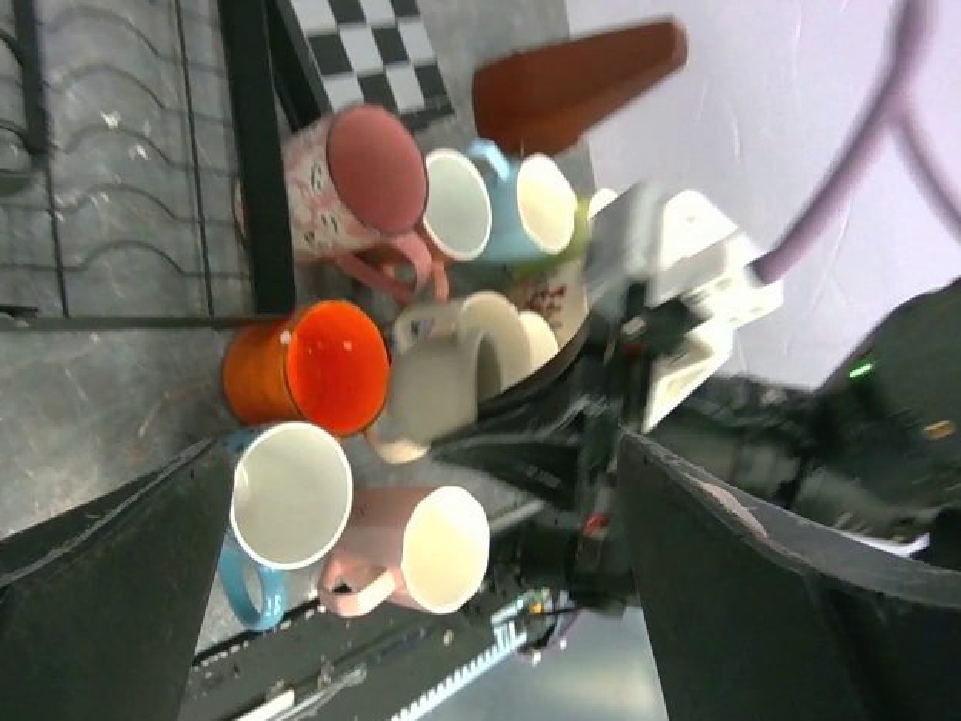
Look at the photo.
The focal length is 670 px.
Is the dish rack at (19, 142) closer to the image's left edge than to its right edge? yes
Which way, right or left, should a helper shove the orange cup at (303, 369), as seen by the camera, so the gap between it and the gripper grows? left
